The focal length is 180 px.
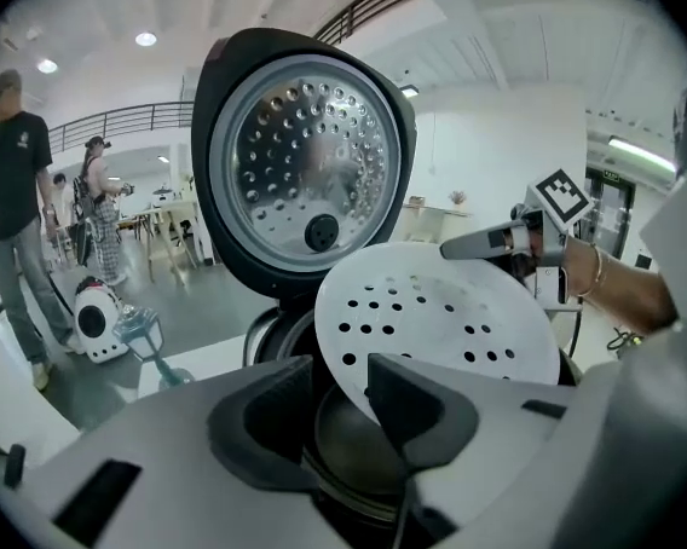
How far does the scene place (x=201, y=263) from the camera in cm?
178.8

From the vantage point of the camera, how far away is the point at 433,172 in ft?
7.255

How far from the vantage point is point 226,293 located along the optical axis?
4.833 feet

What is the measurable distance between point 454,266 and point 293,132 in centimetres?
22.8

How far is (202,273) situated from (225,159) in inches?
82.57

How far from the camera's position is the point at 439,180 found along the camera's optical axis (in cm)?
217.9

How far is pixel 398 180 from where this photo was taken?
237mm

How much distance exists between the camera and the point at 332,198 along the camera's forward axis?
198 mm

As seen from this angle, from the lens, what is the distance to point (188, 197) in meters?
1.595

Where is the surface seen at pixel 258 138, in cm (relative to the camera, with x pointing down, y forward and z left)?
(-11.1, 11.9, 7.0)

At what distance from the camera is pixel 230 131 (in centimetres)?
9.9

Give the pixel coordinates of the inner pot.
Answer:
(341,433)

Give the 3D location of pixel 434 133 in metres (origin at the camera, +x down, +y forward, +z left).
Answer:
(-1.961, 2.002, -1.295)

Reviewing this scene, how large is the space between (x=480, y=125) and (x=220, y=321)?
11.170ft

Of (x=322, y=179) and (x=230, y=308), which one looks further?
(x=230, y=308)

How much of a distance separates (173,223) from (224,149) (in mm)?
2200

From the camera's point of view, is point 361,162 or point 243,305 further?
point 243,305

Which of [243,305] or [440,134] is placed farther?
[440,134]
